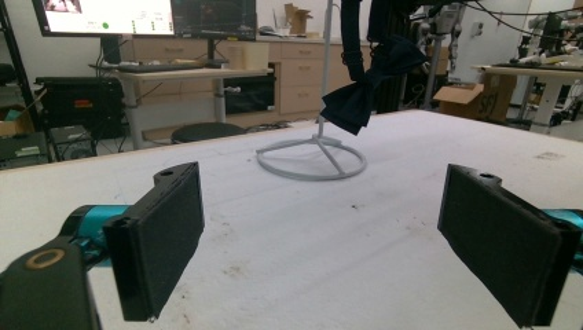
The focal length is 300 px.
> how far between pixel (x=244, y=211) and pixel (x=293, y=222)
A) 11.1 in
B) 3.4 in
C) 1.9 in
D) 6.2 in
C) 1.9 in
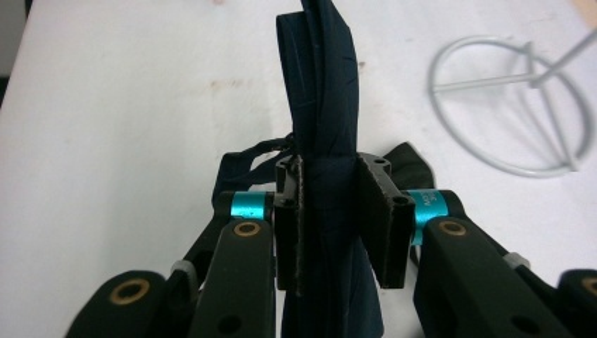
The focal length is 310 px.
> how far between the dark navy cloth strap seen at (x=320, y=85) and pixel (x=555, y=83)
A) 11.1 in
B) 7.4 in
A) 11.1 in
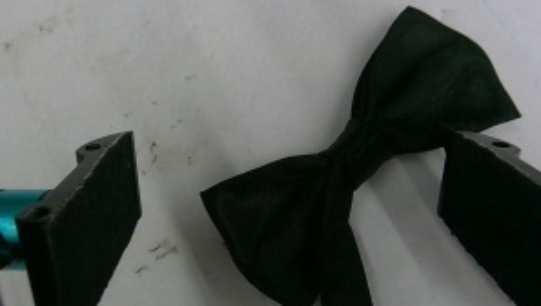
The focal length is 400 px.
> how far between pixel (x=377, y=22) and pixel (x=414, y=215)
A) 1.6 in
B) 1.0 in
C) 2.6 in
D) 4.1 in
C) 2.6 in
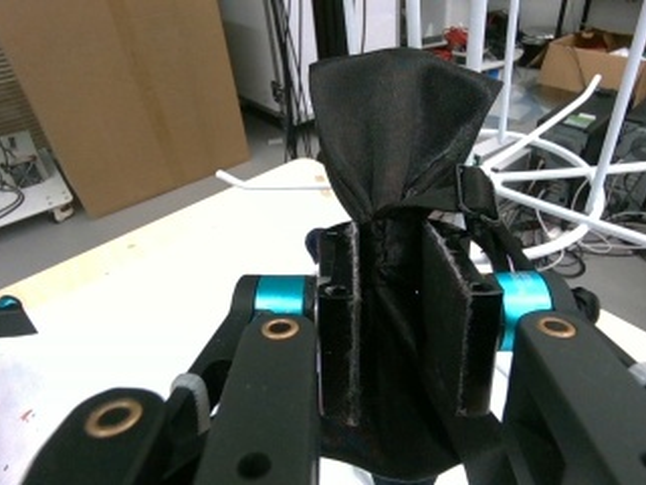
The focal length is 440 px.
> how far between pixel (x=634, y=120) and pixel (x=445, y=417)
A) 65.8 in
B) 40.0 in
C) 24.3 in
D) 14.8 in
A) 65.8 in
